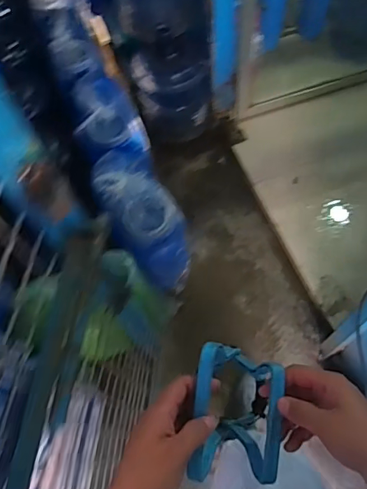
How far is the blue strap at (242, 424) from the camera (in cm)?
44.8
